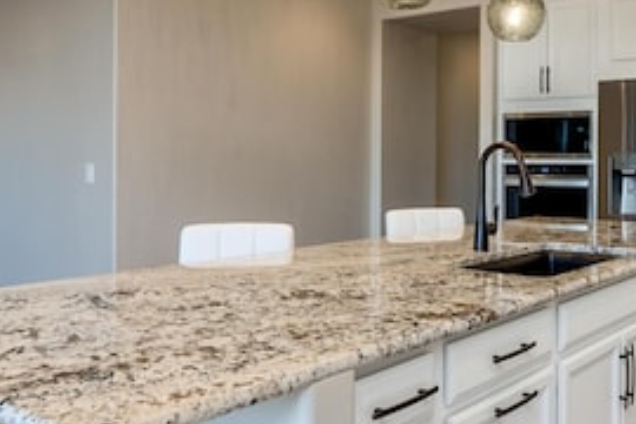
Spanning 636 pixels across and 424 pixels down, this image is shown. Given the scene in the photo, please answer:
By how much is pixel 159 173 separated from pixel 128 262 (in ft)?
1.84

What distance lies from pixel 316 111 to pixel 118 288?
3.89 meters

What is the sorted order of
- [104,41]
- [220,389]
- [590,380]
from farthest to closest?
[104,41] > [590,380] > [220,389]

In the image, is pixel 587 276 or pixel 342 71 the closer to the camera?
pixel 587 276

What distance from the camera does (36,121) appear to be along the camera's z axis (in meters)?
5.16

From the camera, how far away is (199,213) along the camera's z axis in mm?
5001

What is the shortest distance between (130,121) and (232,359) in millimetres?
3558

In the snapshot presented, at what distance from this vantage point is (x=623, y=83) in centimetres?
438

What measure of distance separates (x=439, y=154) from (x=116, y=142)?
133 inches

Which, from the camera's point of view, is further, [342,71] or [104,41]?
[342,71]

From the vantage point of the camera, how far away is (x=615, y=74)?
15.1 ft

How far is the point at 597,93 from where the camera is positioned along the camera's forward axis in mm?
4636

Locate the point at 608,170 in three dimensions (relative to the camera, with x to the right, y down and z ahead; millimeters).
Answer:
(1910, -265, 4504)

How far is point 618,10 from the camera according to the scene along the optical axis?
4564mm

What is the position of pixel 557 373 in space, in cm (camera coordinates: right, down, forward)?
(63, 42, 185)

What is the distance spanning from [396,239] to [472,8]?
3078mm

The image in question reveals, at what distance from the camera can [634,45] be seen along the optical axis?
449 cm

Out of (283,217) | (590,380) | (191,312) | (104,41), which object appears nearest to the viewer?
(191,312)

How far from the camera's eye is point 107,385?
1136mm

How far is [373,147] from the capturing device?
6110 mm

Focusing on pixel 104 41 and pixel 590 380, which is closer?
pixel 590 380

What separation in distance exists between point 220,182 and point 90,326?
141 inches

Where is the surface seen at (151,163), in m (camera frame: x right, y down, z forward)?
(-0.97, -0.31, 4.70)
